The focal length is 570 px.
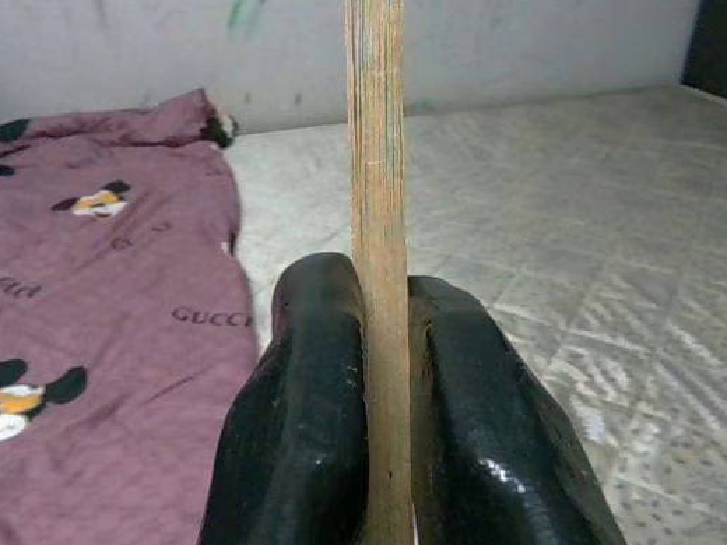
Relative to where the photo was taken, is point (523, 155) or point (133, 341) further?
point (523, 155)

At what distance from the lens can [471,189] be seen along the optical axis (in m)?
1.04

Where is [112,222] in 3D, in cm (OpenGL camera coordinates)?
(-40.7, 8.1, -90.6)

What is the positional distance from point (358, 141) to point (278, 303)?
30mm

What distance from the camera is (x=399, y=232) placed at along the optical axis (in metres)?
0.09

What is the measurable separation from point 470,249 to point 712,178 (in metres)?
0.53

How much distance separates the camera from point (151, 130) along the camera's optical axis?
1.15 metres

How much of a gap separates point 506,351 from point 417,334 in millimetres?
14

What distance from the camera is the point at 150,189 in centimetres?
100.3

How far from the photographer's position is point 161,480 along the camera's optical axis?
0.50m

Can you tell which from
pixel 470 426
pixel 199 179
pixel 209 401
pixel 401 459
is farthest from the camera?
pixel 199 179

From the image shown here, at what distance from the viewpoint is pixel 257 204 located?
1016mm

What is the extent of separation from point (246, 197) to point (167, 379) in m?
0.50

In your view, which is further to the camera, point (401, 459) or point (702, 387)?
point (702, 387)

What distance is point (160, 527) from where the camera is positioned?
461mm

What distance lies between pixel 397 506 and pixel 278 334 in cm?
3.1

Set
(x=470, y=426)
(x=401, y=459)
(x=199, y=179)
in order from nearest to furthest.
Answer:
(x=470, y=426) < (x=401, y=459) < (x=199, y=179)

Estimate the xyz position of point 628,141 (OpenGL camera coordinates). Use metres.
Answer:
(0.564, 0.280, -1.231)

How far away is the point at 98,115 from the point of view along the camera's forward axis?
120.8cm

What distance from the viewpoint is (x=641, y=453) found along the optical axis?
1.796 feet

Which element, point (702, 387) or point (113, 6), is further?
point (113, 6)

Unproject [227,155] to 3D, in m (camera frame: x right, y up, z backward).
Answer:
(-0.297, 0.254, -1.222)

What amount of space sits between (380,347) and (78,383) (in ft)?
2.03
